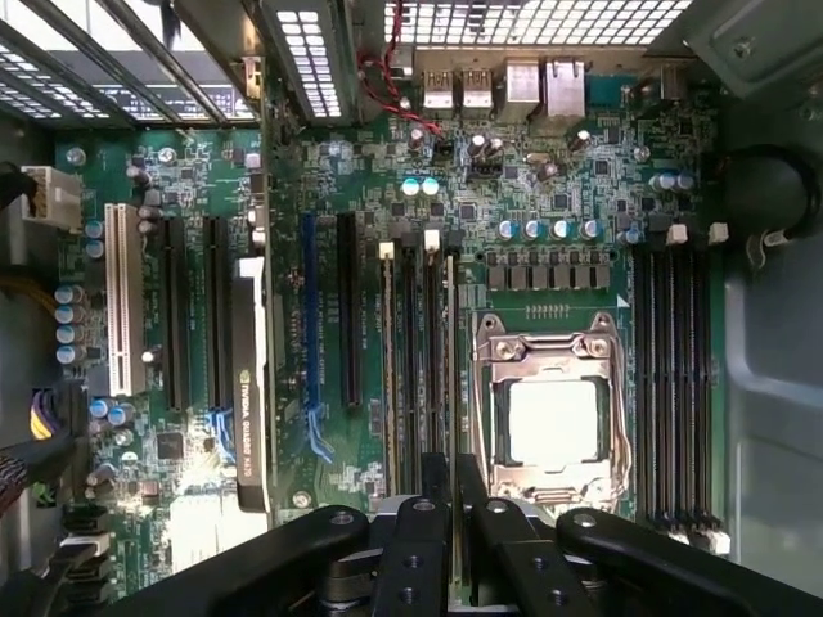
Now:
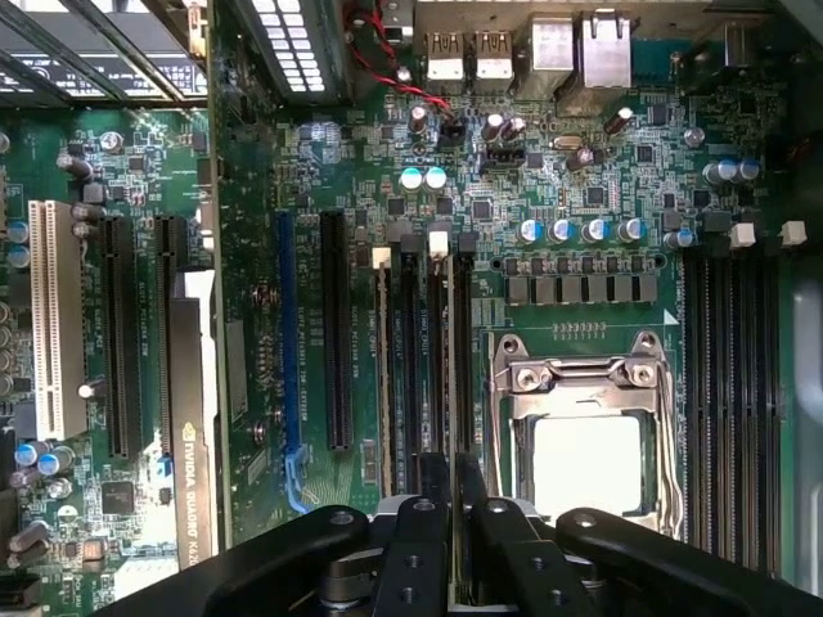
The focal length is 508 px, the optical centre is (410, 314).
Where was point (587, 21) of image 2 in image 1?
[549, 63]
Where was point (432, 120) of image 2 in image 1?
[428, 139]
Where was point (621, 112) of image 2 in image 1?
[580, 134]
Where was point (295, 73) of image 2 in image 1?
[318, 102]
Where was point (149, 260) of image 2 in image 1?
[197, 252]
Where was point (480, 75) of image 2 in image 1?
[466, 104]
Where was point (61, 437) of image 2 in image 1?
[128, 393]
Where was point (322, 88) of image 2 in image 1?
[339, 114]
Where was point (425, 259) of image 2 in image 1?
[421, 252]
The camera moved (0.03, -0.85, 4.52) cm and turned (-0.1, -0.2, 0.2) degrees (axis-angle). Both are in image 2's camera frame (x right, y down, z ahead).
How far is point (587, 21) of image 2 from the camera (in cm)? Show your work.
Match in image 1: (549, 63)
Lens distortion: small
Without the rotation = (549, 63) rotated by (0.1, 0.2, -0.2) degrees = (550, 61)
Parallax in y = 61 - 21 = 40 px
Pixels from centre = 61 - 314 = -253 px
Depth = (focal length · move down - pixels from centre · move ahead) / parallax = (508 · (-0.85) - (-253) · 4.52) / 40 = (-431.8 - (-1143.56)) / 40 = 711.76 / 40 = 17.8 cm
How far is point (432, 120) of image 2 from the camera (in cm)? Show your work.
Match in image 1: (428, 139)
Lens distortion: small
Without the rotation = (428, 139) rotated by (0.1, 0.2, -0.2) degrees = (429, 138)
Parallax in y = 138 - 120 = 18 px
Pixels from centre = 138 - 314 = -176 px
Depth = (focal length · move down - pixels from centre · move ahead) / parallax = (508 · (-0.85) - (-176) · 4.52) / 18 = (-431.8 - (-795.52)) / 18 = 363.72 / 18 = 20.2 cm
